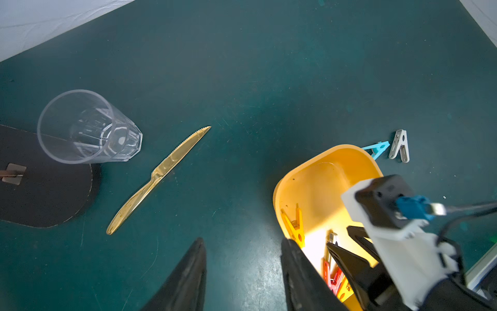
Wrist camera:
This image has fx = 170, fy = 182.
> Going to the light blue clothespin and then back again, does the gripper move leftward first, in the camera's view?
No.
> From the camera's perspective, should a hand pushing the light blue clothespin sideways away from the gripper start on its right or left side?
Left.
